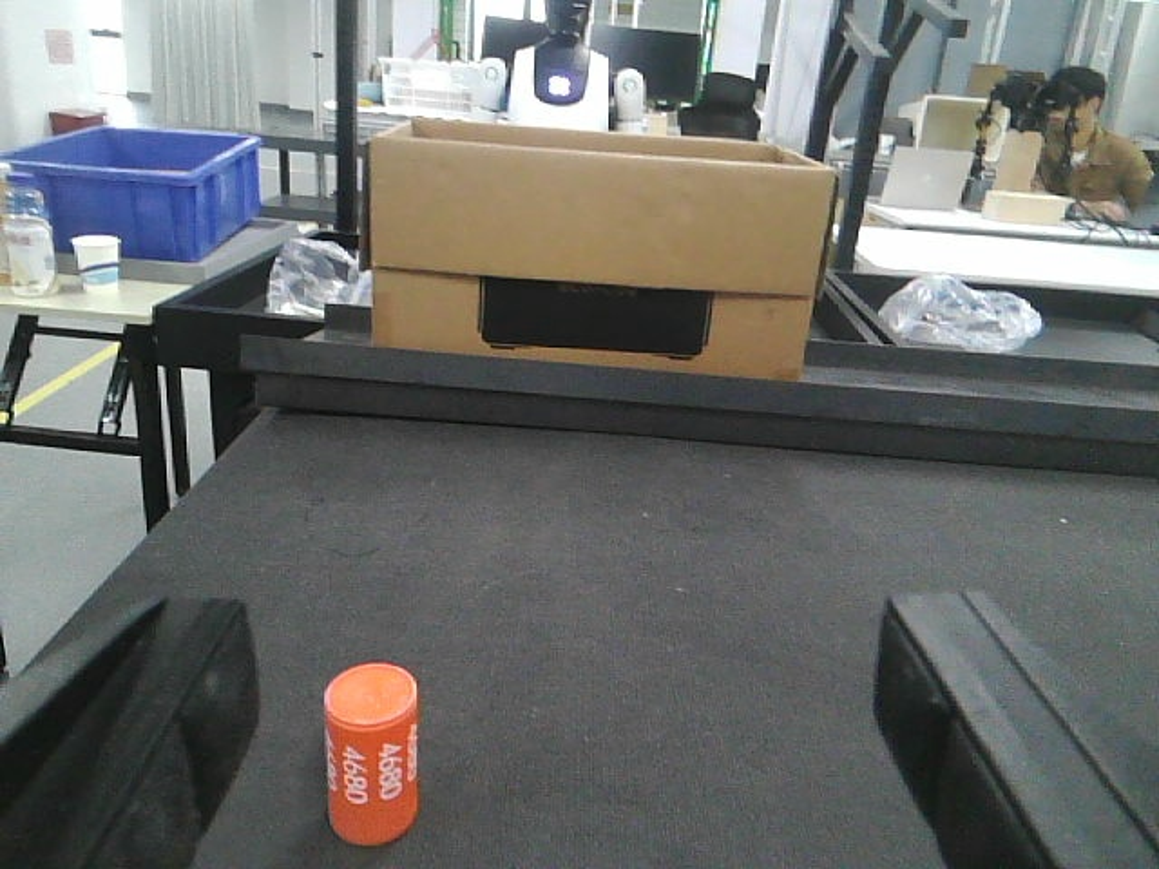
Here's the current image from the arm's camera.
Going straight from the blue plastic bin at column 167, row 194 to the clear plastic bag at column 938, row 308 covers 1357 mm.
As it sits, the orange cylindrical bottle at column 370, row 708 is 82 mm tall.
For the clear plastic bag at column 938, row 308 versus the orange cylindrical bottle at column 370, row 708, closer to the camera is the orange cylindrical bottle.
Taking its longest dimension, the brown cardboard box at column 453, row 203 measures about 452 mm.
